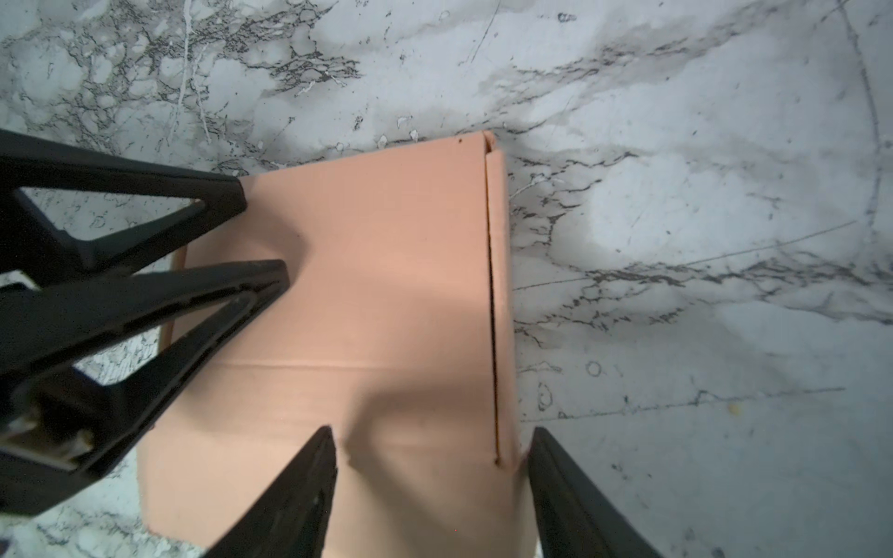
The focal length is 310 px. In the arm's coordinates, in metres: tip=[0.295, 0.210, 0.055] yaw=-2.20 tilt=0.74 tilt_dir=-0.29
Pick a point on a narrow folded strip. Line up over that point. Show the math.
Narrow folded strip: pixel (500, 290)
Spot straight below the gripper: (437, 448)
Error right in the image ≈ 0.021 m
Error up in the image ≈ 0.044 m
Image right, in the arm's axes = (cos(yaw), sin(yaw)) = (cos(-2.20), sin(-2.20)) = (-0.589, -0.808)
Image up, in the arm's axes = (-sin(yaw), cos(yaw)) = (0.808, -0.589)
Move = error right · image right + error up · image up = 0.021 · (-0.589, -0.808) + 0.044 · (0.808, -0.589) = (0.023, -0.043) m
Goal = tip + move = (0.295, 0.210) + (0.023, -0.043) = (0.318, 0.167) m
Distance to move = √(0.023² + (-0.043)²) = 0.049 m
Already lined up (within 0.02 m)? 0.049 ≥ 0.02, so no
